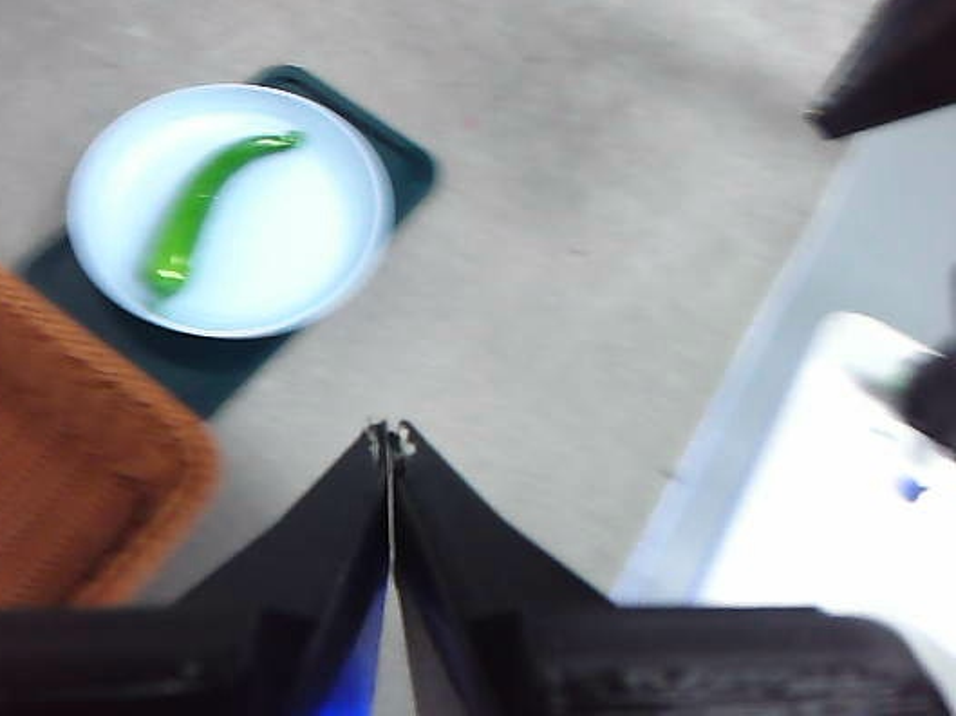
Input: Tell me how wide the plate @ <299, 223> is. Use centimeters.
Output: Around 21.7 cm, I'd say.
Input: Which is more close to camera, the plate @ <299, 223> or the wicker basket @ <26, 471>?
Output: Looks like the wicker basket.
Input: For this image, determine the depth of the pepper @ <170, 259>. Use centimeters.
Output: Estimated at 52.5 cm.
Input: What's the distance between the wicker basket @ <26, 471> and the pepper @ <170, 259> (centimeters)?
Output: It's about 15.0 cm.
